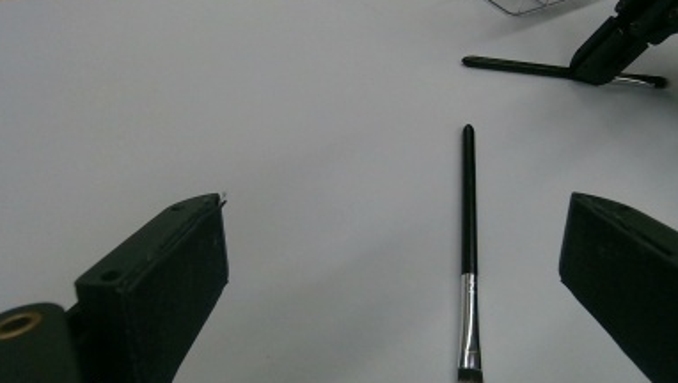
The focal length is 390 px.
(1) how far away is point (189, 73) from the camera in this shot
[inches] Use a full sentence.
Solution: Point (189, 73) is at a depth of 10.1 in.
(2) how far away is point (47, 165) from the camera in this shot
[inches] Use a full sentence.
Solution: Point (47, 165) is at a depth of 8.1 in.
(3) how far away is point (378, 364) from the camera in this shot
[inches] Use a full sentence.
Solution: Point (378, 364) is at a depth of 6.0 in.
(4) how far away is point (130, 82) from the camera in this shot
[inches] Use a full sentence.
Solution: Point (130, 82) is at a depth of 9.8 in.
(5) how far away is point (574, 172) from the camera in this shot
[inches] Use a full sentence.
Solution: Point (574, 172) is at a depth of 8.6 in.
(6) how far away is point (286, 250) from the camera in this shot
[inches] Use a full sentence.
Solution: Point (286, 250) is at a depth of 7.1 in.
